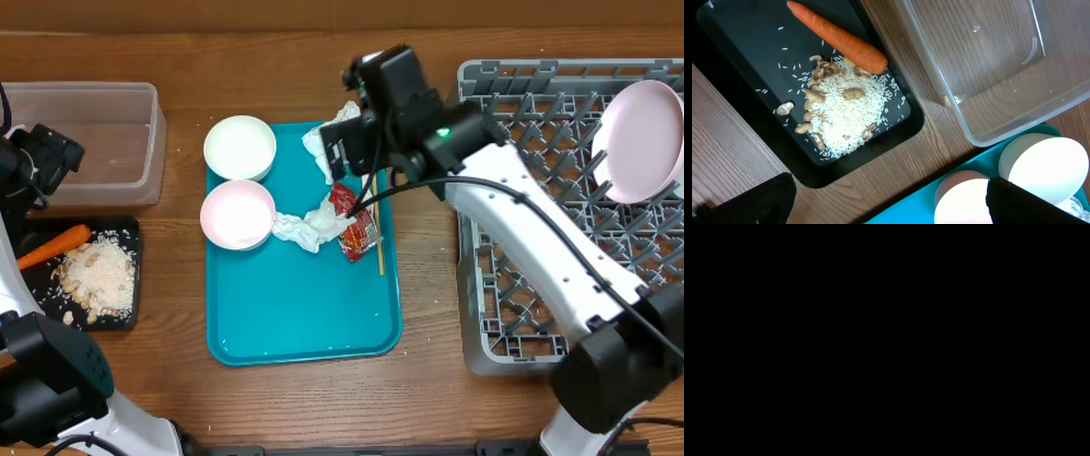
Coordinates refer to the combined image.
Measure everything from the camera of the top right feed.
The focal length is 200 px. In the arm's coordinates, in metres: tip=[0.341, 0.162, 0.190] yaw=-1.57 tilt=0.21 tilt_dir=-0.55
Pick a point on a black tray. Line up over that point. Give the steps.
Black tray: pixel (742, 69)
Where the gripper would land: (875, 99)
Offset right in the image ≈ -0.169 m
Offset up in the image ≈ 0.040 m
Image right, in the arm's axes = (cos(yaw), sin(yaw)) = (cos(-1.57), sin(-1.57)) = (0.001, -1.000)
Image up, in the arm's axes = (-sin(yaw), cos(yaw)) = (1.000, 0.001)
Move = offset right · image right + offset up · image up = -0.169 · (0.001, -1.000) + 0.040 · (1.000, 0.001) = (0.040, 0.169) m
New position = tip + move = (0.341, 0.162) + (0.040, 0.169) = (0.381, 0.331) m
Distance to move = √(0.040² + 0.169²) = 0.174 m
Lined up before moving (within 0.02 m)? 0.174 ≥ 0.02, so no
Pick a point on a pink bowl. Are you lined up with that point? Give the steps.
Pink bowl: pixel (962, 199)
Where the gripper would land: (875, 99)
Offset right in the image ≈ 0.122 m
Offset up in the image ≈ -0.140 m
Image right, in the arm's axes = (cos(yaw), sin(yaw)) = (cos(-1.57), sin(-1.57)) = (0.001, -1.000)
Image up, in the arm's axes = (-sin(yaw), cos(yaw)) = (1.000, 0.001)
Move = offset right · image right + offset up · image up = 0.122 · (0.001, -1.000) + (-0.140) · (1.000, 0.001) = (-0.140, -0.122) m
New position = tip + move = (0.341, 0.162) + (-0.140, -0.122) = (0.201, 0.040) m
Distance to move = √((-0.140)² + (-0.122)²) = 0.186 m
Lined up (within 0.02 m)? 0.186 ≥ 0.02, so no
